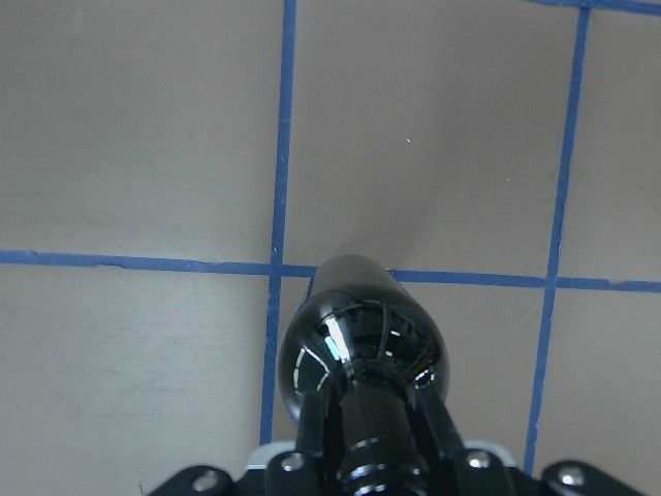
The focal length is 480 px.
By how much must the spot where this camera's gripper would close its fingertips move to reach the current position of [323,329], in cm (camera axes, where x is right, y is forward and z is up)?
(-1.7, 3.9, 2.4)

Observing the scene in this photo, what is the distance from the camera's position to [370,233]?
402 mm

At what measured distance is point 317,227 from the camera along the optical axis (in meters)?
0.397

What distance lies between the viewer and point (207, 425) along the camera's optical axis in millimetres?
407

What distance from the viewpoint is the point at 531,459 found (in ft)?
1.445

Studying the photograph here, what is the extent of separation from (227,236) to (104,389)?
0.163 metres

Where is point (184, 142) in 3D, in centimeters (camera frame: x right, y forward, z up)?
(-12.0, 38.0, 8.4)

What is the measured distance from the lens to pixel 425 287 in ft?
1.352

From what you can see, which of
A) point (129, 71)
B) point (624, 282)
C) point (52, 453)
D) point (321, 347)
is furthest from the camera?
point (624, 282)

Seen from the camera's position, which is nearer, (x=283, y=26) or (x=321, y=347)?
(x=321, y=347)

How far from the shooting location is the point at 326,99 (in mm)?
387

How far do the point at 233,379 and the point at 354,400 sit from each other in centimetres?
27.7

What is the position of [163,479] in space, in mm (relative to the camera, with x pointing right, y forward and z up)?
(-147, 409, -200)

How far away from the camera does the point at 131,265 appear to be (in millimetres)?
386

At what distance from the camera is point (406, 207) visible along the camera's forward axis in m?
0.403

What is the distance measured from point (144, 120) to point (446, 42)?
0.824 ft

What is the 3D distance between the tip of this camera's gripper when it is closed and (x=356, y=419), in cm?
2.4

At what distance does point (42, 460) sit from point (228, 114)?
0.326m

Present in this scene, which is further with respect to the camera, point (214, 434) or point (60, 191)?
point (214, 434)

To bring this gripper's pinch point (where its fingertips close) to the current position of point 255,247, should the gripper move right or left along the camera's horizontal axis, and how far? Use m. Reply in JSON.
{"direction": "left", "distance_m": 0.077}

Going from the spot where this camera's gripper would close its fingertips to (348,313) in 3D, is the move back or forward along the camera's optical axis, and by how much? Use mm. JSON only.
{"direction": "forward", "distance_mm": 39}

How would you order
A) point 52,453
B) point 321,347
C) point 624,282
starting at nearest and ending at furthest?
point 321,347 → point 52,453 → point 624,282

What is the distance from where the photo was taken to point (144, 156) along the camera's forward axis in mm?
378

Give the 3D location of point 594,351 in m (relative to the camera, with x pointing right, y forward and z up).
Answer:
(0.236, 0.435, -0.095)

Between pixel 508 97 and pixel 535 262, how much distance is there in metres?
0.144

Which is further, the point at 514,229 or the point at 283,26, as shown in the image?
the point at 514,229

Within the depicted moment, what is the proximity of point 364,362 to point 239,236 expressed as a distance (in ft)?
0.770
